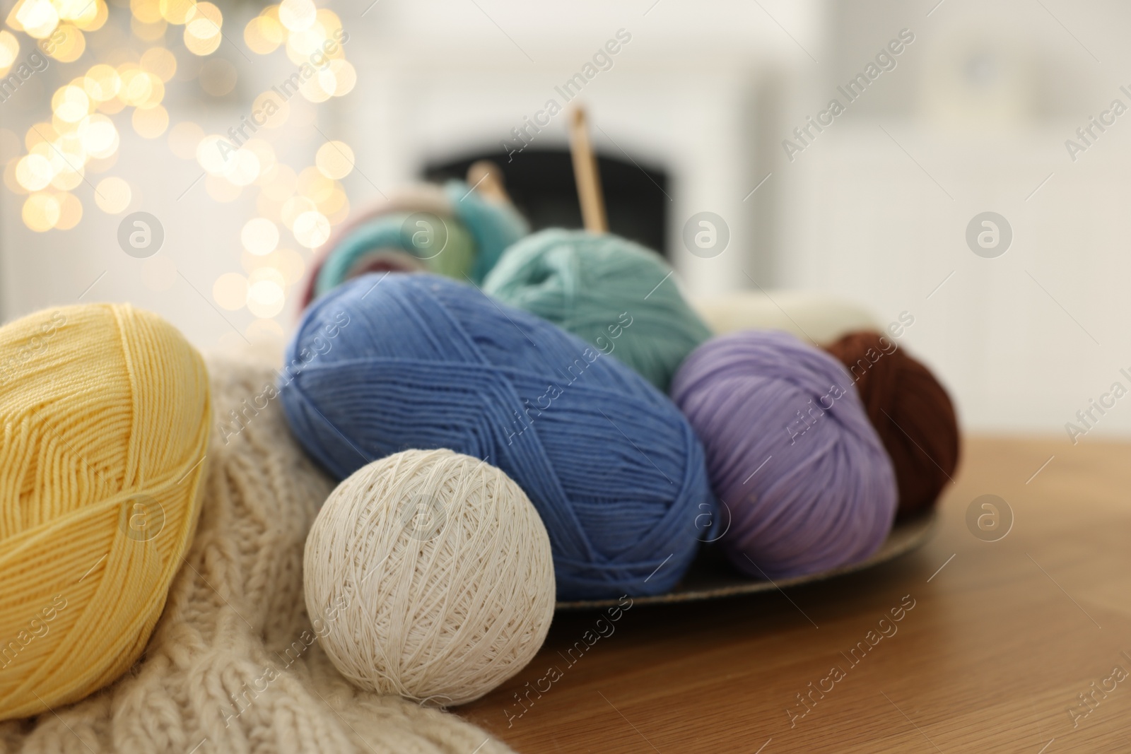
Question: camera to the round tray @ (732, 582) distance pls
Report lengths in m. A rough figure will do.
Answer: ~0.44 m

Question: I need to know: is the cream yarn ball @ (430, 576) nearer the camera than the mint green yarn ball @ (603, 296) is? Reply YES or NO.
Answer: YES

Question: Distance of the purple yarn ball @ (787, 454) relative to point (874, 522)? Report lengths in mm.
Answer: ~42 mm

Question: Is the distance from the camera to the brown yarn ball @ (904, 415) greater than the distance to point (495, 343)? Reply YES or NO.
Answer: YES

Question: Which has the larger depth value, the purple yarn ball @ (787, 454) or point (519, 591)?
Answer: the purple yarn ball @ (787, 454)

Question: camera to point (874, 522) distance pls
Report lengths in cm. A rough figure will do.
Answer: ~44 cm

